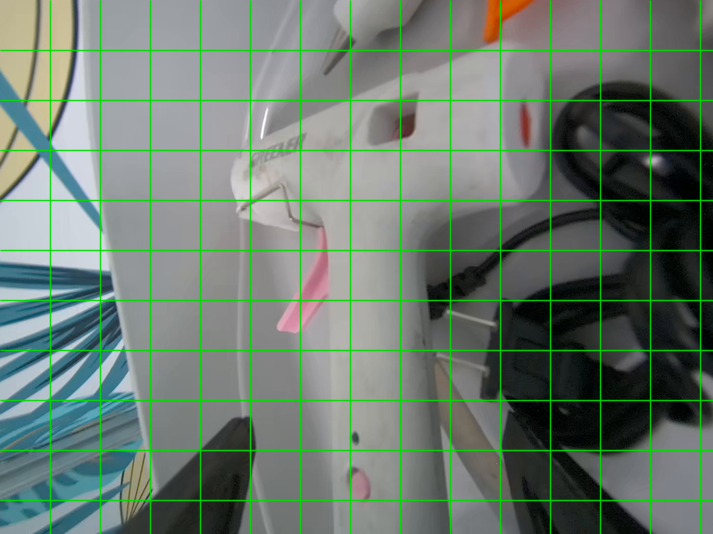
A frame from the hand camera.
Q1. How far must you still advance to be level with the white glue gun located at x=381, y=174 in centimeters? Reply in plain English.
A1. It's 3.5cm.

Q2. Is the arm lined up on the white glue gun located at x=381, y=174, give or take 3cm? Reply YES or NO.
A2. NO

